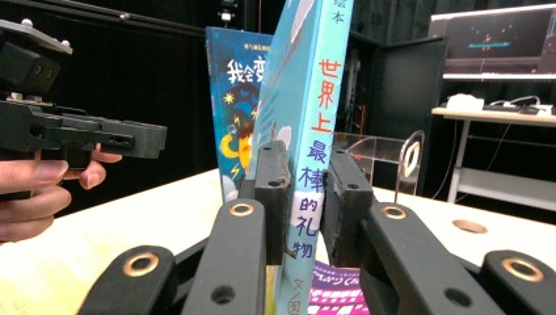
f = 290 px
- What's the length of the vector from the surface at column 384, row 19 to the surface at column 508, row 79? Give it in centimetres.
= 89.9
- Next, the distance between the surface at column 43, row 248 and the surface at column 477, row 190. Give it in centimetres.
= 195.4
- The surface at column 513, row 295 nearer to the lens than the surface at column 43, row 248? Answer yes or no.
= Yes
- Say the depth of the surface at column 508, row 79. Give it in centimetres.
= 148.9
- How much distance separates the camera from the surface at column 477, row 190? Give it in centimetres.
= 164.8
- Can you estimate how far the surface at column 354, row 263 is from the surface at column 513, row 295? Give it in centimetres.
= 3.8
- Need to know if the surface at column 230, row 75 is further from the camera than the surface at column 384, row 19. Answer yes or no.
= No
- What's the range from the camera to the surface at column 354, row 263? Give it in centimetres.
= 8.3
